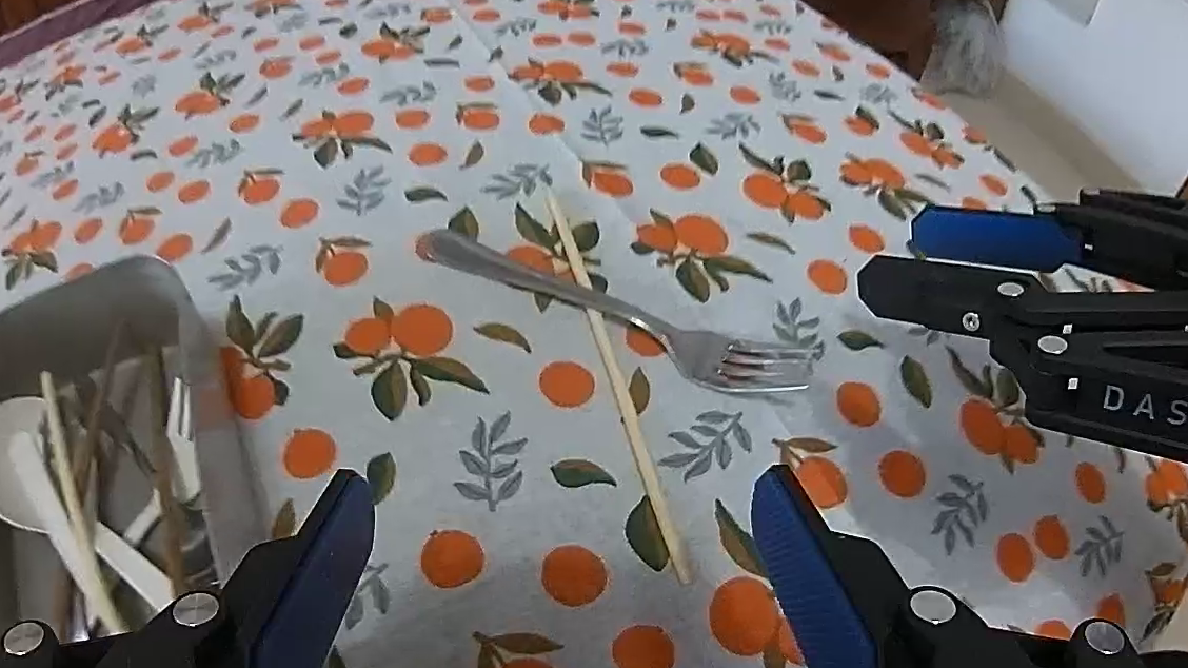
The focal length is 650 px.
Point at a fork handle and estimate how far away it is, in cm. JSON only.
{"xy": [444, 248], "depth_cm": 28.7}
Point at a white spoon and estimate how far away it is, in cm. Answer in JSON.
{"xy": [23, 495], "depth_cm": 17.4}
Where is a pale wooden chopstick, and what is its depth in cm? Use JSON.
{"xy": [578, 272], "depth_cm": 28.1}
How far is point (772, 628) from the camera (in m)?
0.19
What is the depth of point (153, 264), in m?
0.21
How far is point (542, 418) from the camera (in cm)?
23.6
